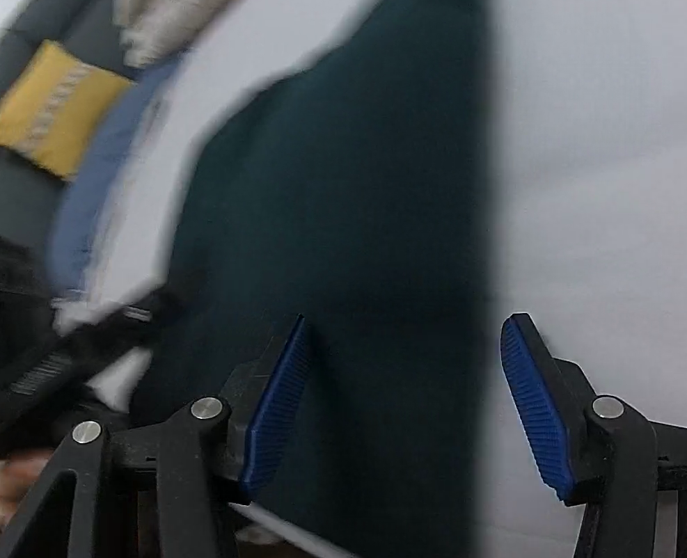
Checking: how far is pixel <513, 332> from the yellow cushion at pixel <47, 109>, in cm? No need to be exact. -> About 153 cm.
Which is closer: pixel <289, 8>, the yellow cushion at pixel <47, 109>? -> Pixel <289, 8>.
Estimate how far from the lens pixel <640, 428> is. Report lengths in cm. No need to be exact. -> About 6 cm.
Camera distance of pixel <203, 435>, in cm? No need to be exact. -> About 7 cm.
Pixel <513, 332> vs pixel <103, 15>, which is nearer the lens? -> Pixel <513, 332>.
